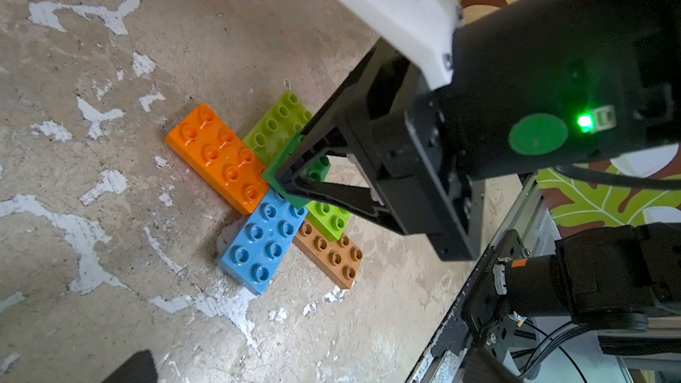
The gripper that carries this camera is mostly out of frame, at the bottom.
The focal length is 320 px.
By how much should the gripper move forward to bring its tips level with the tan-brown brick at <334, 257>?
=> Around 12.6 cm to go.
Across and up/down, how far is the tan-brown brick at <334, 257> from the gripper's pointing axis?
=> You'd move 1.5 cm right and 5.9 cm down.
